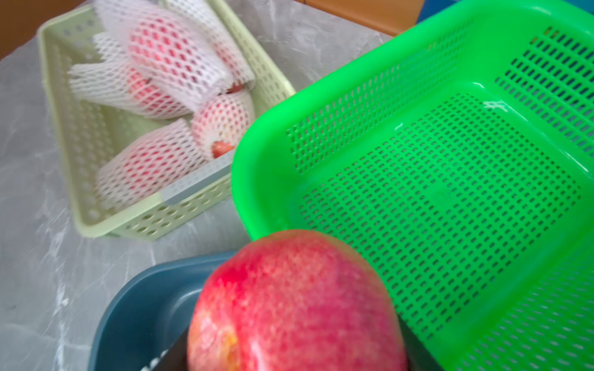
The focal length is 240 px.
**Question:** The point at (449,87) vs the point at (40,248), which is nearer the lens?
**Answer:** point at (40,248)

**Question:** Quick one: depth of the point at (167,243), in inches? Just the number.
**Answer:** 10.5

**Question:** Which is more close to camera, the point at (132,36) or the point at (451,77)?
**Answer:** point at (132,36)

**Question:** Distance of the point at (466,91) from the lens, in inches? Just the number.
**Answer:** 12.6

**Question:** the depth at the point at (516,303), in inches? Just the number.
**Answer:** 8.4

